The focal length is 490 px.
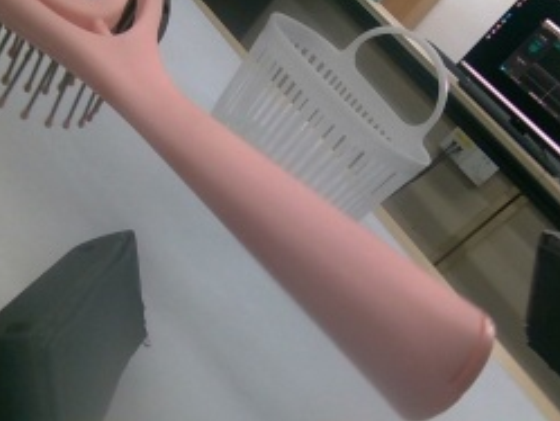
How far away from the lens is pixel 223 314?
234 mm

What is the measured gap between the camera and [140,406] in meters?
0.174

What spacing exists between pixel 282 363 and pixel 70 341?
18.2 cm

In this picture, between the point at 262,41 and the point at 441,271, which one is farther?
the point at 441,271

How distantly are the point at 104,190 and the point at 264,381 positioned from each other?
12.0 cm

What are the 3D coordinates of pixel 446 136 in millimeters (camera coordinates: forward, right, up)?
(1452, 496, 221)

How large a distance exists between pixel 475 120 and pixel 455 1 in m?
2.859

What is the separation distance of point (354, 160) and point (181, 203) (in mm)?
100

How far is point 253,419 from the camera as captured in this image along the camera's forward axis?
0.200 m

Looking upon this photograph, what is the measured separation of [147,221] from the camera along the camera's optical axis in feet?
0.810

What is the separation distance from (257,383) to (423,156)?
0.180 metres

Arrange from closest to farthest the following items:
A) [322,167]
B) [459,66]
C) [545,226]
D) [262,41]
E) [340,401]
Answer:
[340,401], [322,167], [262,41], [545,226], [459,66]

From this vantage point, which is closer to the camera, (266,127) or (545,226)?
(266,127)

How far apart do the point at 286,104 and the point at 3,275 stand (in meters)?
0.171

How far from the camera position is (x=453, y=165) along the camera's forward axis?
1.459 metres

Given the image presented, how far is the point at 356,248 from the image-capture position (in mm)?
100

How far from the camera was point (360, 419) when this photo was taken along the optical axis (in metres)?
0.241

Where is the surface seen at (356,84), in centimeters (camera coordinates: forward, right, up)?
(35.2, 5.5, 9.0)

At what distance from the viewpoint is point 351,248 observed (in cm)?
10.0

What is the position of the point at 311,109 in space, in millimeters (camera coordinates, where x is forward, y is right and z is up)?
(274, 18, 56)

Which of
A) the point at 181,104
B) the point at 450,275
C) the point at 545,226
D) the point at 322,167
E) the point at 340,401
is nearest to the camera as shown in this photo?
the point at 181,104

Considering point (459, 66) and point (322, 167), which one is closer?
point (322, 167)

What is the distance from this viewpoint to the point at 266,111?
293 mm
